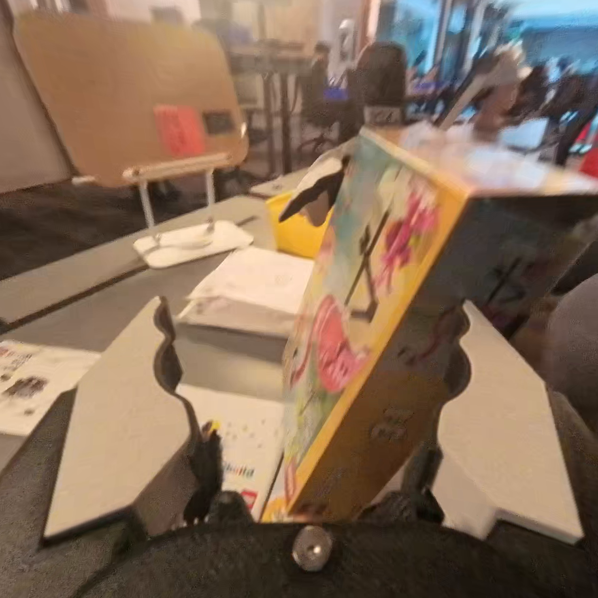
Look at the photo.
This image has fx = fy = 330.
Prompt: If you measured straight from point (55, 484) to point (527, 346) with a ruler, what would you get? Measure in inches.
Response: 20.1 inches.

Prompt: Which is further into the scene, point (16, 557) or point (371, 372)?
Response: Point (371, 372).

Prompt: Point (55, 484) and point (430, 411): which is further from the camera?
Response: Point (430, 411).

